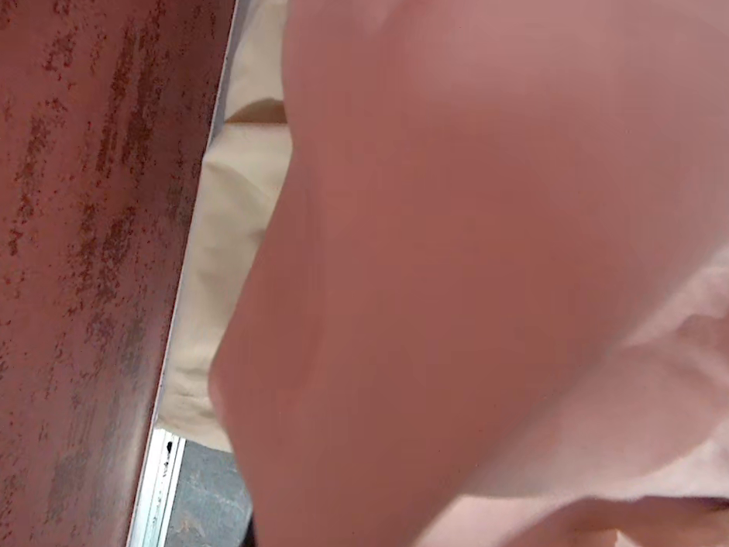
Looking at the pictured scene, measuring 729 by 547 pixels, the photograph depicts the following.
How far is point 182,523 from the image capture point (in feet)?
1.11

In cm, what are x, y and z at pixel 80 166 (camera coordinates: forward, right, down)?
(25.4, -15.0, -5.2)

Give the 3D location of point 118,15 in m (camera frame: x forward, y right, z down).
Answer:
(0.249, -0.131, -0.128)

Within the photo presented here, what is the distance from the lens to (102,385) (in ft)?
1.06

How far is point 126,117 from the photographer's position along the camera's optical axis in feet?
0.91

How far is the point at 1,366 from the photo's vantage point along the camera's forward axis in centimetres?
24.2

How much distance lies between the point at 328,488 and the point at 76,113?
0.23 meters

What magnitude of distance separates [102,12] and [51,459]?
0.24m

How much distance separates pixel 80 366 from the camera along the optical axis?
298 mm

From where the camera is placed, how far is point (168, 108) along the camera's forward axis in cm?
31.1

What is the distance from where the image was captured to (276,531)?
0.08 meters

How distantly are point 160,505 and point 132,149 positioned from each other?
21.9 cm

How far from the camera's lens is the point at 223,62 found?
356mm

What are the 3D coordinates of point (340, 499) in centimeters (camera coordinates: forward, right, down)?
(8.8, -0.5, 3.3)

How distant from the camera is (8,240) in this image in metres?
0.23

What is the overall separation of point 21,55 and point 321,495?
0.22 metres
